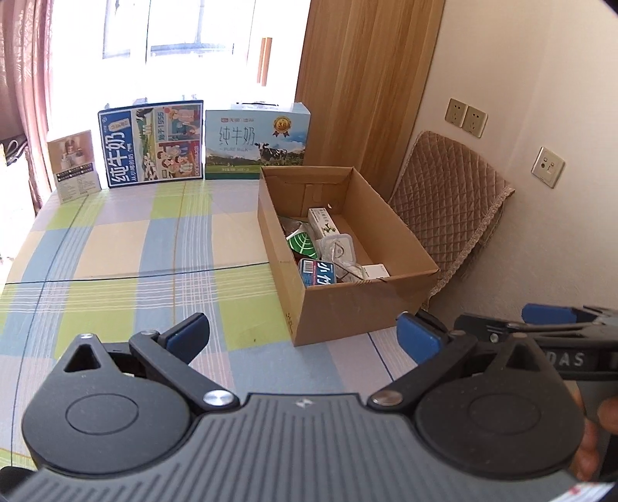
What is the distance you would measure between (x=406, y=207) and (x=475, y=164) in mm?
333

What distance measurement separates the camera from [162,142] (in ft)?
2.10

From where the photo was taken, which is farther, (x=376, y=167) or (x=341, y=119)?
(x=376, y=167)

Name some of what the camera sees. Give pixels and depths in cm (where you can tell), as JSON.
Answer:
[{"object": "small tan box", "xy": [75, 164], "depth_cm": 54.5}, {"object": "blue pack", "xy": [320, 272], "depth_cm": 41.2}, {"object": "clear lidded container", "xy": [337, 247]}, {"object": "white carton", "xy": [323, 225], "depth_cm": 61.5}, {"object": "green leaf packet", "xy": [304, 243], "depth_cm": 50.4}, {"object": "open cardboard box", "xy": [394, 228], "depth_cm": 49.9}]

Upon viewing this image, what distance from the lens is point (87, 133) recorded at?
0.53m

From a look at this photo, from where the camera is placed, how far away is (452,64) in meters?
0.76

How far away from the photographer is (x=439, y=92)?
0.85 metres

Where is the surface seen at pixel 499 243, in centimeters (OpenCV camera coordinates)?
(59.8, -0.7, 73.5)

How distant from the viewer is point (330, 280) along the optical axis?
15.83 inches

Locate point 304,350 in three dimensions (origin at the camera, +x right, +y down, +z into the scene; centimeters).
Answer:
(0.2, 15.6, 40.9)

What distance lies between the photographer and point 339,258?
51.0cm

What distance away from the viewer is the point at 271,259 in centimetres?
51.8

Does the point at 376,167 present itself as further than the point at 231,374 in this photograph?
Yes

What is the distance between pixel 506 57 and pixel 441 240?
644mm

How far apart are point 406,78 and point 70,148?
3.506 ft

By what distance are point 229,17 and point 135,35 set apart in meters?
1.47

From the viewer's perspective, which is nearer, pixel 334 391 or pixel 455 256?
pixel 334 391

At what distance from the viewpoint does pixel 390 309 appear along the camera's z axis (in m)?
0.42
